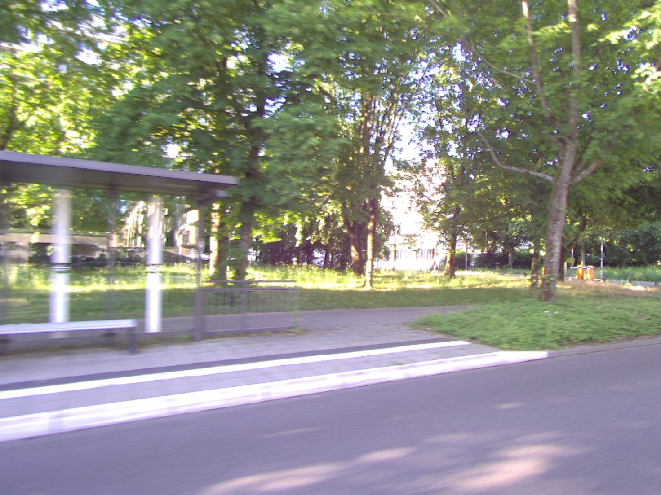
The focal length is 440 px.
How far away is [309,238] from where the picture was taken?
1435 inches

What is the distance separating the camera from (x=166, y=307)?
1071 cm

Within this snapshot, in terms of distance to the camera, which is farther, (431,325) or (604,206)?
(604,206)

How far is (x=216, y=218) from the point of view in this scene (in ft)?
57.0

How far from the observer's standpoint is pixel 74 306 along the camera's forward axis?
10.7 m

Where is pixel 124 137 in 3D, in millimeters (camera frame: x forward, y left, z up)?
(9932, 4549, 2340)

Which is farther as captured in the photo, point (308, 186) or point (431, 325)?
point (308, 186)

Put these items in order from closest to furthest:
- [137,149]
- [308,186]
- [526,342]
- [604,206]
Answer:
[526,342]
[137,149]
[308,186]
[604,206]

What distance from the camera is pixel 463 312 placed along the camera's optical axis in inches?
372

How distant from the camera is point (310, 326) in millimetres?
8500

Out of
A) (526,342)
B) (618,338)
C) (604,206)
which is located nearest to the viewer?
(526,342)

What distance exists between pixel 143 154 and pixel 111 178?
3.87 metres

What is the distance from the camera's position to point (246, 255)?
12.6 metres

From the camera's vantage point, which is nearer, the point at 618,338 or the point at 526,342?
the point at 526,342

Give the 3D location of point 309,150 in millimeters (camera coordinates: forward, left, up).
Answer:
(9083, 414, 1913)

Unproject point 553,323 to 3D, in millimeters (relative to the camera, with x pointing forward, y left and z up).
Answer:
(8325, -4277, -1392)

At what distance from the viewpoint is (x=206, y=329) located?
24.6 ft

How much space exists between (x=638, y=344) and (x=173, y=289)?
12.7 m

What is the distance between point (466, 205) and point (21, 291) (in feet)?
52.1

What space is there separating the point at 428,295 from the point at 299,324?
735 centimetres

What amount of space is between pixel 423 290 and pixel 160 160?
1043 cm

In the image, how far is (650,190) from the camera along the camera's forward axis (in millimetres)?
20888

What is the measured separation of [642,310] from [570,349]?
11.3 feet
